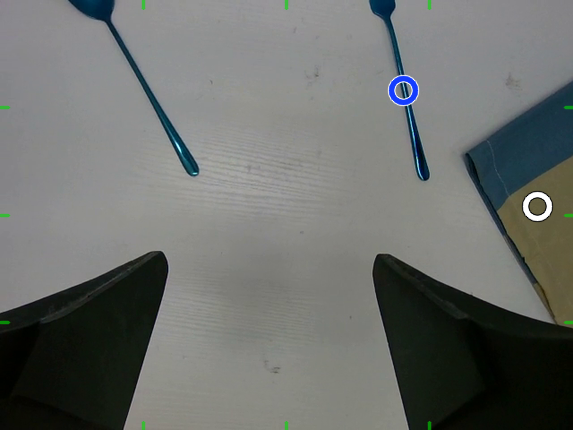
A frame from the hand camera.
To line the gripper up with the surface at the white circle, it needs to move 0.252 m to the right.
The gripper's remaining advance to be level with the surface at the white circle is 0.144 m.
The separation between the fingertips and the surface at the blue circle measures 0.252 m.
